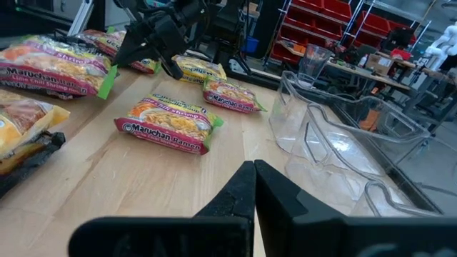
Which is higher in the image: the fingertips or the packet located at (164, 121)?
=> the packet located at (164, 121)
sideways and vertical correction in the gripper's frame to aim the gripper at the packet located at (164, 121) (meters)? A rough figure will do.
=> 0.10 m left / 0.05 m down
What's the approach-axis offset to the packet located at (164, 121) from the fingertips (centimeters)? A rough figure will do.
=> 21 cm
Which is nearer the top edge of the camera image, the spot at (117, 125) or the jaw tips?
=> the spot at (117, 125)
